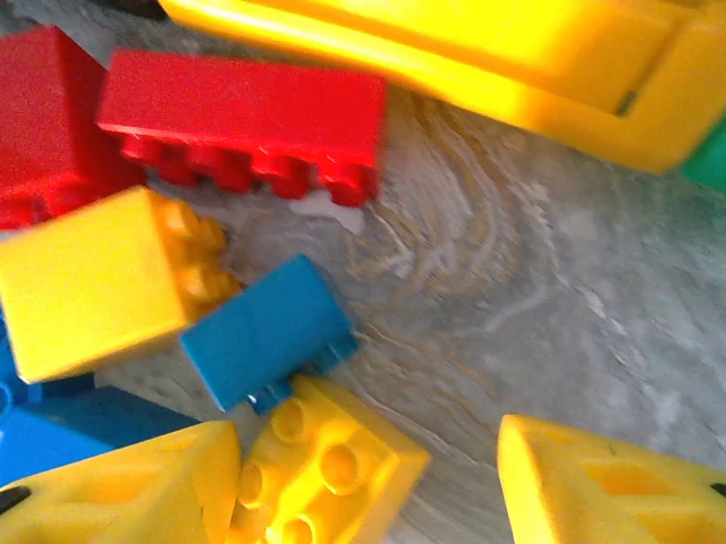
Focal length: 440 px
**If this image were projected onto a thin screen and watched from in front of the screen, would the yellow lego at x=109, y=278 appear to the right or left of the blue lego at x=286, y=323?**
Left

**A lid slides in horizontally and hides the yellow lego at x=109, y=278 only after hiding the yellow brick at x=329, y=476. From which side of the image does it enter: right or left?**
Right

